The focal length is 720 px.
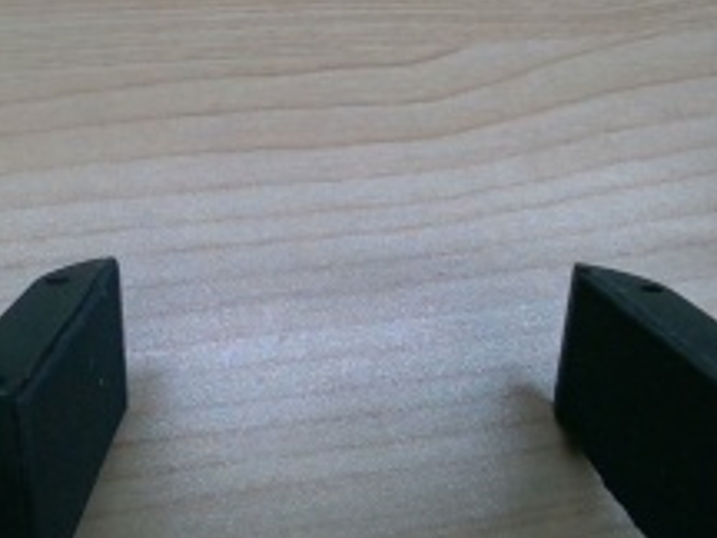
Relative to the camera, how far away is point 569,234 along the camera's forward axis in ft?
0.421

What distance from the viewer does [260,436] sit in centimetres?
10.6

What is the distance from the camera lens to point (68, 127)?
5.06 inches

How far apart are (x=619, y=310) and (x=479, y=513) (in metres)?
0.037

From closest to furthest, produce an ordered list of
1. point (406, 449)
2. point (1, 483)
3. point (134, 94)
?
point (1, 483)
point (406, 449)
point (134, 94)

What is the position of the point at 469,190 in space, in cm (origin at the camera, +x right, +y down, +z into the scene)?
(1.9, -1.4, 13.1)

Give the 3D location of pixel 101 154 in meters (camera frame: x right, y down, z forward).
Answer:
(-0.047, -0.021, 0.126)

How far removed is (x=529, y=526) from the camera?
0.104 meters

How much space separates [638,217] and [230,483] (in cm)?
8.3

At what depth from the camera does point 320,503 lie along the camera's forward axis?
102 mm

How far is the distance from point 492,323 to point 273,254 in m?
0.037

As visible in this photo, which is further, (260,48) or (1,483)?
(260,48)

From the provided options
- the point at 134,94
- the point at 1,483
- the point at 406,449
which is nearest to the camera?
the point at 1,483

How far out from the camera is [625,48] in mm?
152

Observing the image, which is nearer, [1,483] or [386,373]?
[1,483]

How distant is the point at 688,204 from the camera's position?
0.134 meters

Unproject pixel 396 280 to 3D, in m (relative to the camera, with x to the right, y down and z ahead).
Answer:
(0.006, 0.002, 0.121)

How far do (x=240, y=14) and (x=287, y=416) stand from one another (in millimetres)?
85

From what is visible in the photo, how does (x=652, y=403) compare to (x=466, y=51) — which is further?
(x=466, y=51)

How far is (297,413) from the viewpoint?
108mm

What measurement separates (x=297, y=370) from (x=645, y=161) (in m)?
0.076

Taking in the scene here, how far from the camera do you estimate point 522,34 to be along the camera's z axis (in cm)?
15.1
